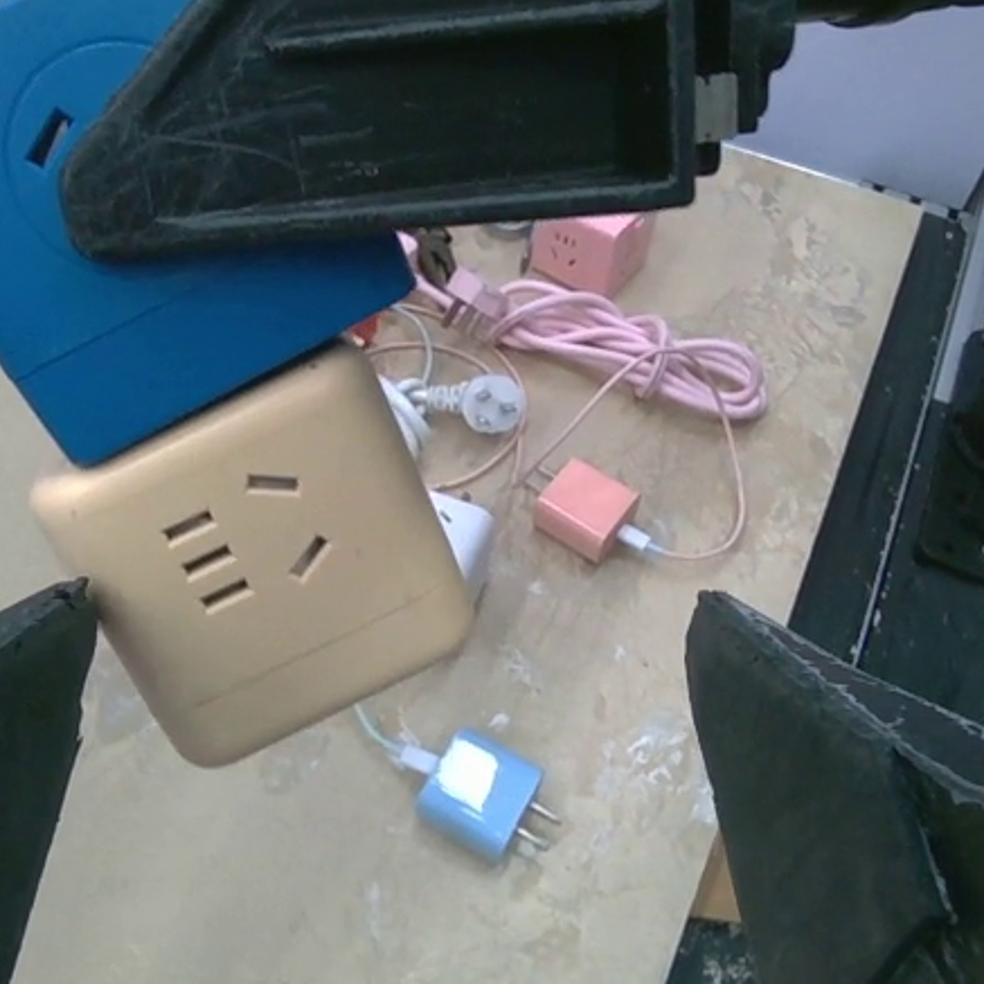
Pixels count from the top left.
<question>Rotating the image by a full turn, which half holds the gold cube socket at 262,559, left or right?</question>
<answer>left</answer>
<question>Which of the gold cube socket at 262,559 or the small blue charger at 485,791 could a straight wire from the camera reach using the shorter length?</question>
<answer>the gold cube socket</answer>
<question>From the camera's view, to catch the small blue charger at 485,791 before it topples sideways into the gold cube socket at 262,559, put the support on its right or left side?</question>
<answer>left</answer>
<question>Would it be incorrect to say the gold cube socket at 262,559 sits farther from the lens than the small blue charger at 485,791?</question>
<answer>yes</answer>
